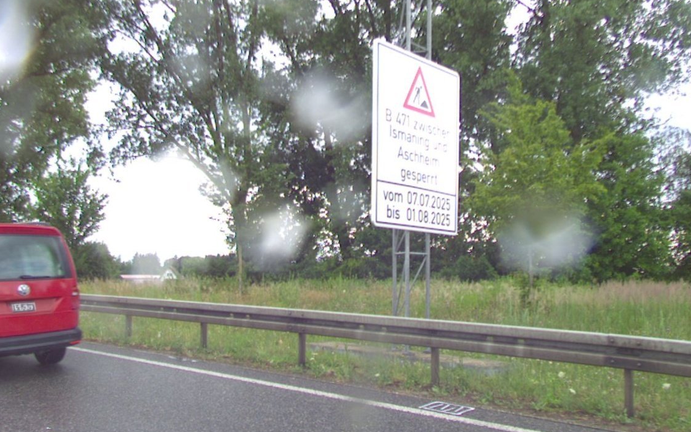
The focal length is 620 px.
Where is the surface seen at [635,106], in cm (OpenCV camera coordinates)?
(1406, -514, 3104)

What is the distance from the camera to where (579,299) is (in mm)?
13933

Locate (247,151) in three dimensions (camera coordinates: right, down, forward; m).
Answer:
(-3.32, -2.12, 20.65)

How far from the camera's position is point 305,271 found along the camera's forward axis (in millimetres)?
37600

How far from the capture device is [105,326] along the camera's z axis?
6148 millimetres

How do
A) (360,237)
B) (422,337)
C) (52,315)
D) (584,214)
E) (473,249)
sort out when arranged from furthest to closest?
1. (360,237)
2. (473,249)
3. (584,214)
4. (422,337)
5. (52,315)

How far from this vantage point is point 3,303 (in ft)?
18.0

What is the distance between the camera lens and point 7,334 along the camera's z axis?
552 cm

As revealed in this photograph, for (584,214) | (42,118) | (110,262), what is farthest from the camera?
(42,118)

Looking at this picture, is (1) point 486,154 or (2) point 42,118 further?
(2) point 42,118

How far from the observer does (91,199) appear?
87.6 feet

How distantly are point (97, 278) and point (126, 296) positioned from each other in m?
0.39

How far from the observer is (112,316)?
6359mm

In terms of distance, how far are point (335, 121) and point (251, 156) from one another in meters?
21.8

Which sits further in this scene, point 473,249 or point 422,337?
point 473,249

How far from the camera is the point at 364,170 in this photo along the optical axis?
38.9m

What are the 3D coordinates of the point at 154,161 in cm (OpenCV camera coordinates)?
(-1343, -369, 4269)

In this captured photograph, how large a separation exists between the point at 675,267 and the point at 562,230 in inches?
771

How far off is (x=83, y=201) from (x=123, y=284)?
23.2 metres

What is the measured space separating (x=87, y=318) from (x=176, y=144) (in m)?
35.8

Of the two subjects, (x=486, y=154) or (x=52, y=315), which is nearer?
(x=52, y=315)

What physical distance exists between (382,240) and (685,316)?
22829 mm

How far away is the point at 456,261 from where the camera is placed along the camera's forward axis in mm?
34700
